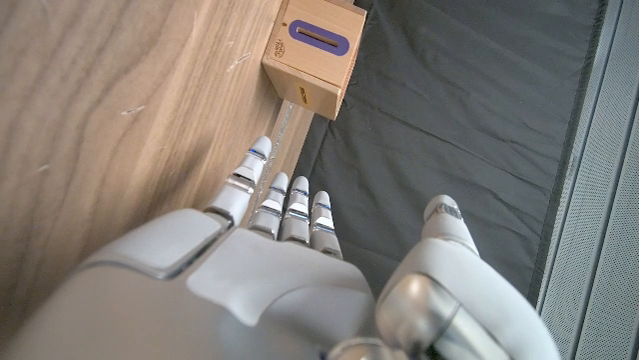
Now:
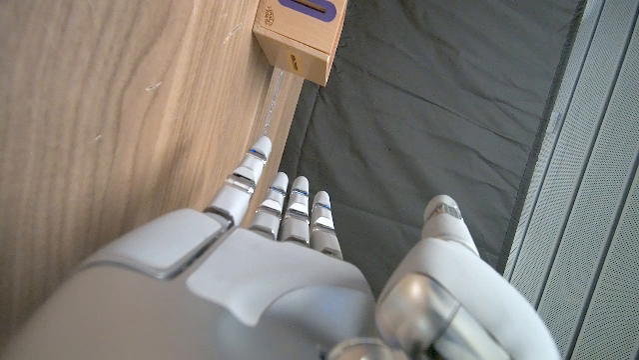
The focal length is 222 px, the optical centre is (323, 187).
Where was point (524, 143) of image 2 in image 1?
[544, 186]
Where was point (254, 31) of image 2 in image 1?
[262, 62]
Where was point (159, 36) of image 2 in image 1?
[145, 55]
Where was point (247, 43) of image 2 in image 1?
[254, 73]
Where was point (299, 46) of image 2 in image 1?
[308, 78]
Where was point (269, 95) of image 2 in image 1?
[276, 127]
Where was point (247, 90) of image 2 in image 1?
[252, 121]
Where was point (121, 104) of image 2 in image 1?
[84, 128]
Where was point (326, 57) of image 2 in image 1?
[337, 90]
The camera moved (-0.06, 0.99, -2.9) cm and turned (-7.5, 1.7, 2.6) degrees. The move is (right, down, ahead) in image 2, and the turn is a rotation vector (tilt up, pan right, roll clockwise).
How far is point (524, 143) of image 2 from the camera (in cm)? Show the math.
Same point in image 1: (544, 186)
Lens distortion: small
Corrected for the turn = (544, 186) rotated by (7.5, -1.7, -2.6) degrees = (533, 147)
Disparity in x = 533 − 524 = 9 px, too small to triangulate
Depth ≈ 76.2 cm
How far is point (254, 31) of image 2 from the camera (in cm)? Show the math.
Same point in image 1: (262, 62)
Lens distortion: small, but non-square pixels can throw off triangulation
Depth ≈ 24.3 cm
